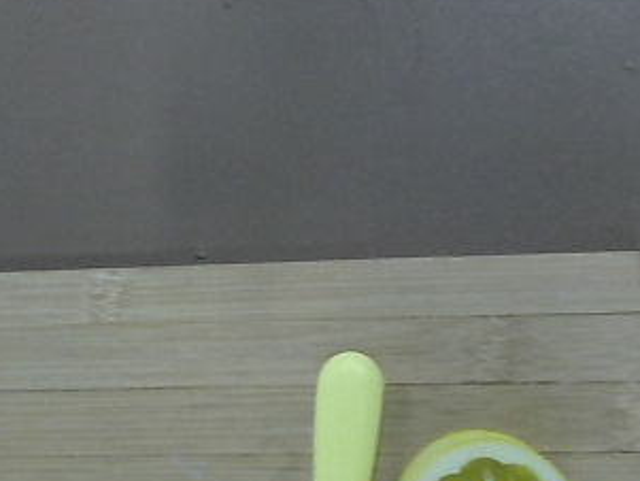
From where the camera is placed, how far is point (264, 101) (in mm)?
369

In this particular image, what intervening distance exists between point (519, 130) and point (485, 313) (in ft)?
0.229

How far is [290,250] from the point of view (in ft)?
1.182

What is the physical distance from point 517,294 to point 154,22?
0.174 metres

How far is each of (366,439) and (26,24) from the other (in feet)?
0.684

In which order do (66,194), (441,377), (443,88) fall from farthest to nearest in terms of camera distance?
1. (66,194)
2. (443,88)
3. (441,377)

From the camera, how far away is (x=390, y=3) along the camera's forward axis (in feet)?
1.194

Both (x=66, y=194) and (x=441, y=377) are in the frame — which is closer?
(x=441, y=377)

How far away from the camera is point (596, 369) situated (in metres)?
0.318

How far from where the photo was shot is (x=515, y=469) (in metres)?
0.304

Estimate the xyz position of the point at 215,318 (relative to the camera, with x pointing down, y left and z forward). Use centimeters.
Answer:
(2.7, 3.6, 34.6)

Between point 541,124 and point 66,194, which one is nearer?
point 541,124

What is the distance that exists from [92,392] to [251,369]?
0.057 m

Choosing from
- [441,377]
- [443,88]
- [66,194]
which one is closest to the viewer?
[441,377]

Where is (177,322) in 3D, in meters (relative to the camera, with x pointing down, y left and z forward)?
(0.028, 0.049, 0.349)

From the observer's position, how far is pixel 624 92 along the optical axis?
34.3 centimetres

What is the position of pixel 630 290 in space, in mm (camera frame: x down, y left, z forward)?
(17, -103, 319)

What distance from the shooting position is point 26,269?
37.9 centimetres

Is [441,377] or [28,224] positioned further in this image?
[28,224]

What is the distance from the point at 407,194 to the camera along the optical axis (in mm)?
354

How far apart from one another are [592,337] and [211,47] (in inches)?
6.96

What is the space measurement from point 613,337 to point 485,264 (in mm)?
48

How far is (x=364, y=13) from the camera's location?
36.5 cm
